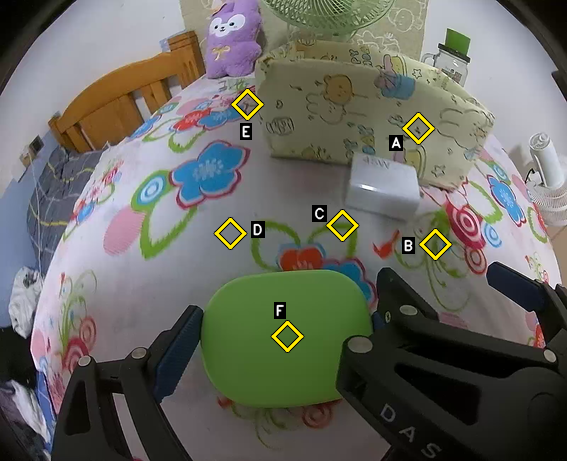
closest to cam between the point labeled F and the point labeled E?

The point labeled F is the nearer one.

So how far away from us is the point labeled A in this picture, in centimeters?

12.4 centimetres from the camera.

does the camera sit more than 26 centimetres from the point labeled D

no

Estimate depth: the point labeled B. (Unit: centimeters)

Approximately 14.4 centimetres.

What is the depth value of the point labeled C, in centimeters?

I'd estimate 15.6 centimetres.

